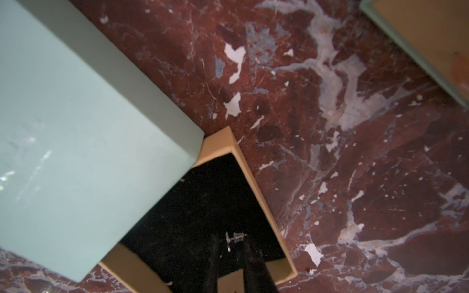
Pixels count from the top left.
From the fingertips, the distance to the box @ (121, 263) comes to 6 cm.
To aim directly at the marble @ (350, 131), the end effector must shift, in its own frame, up.
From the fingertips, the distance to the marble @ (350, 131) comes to 10 cm.
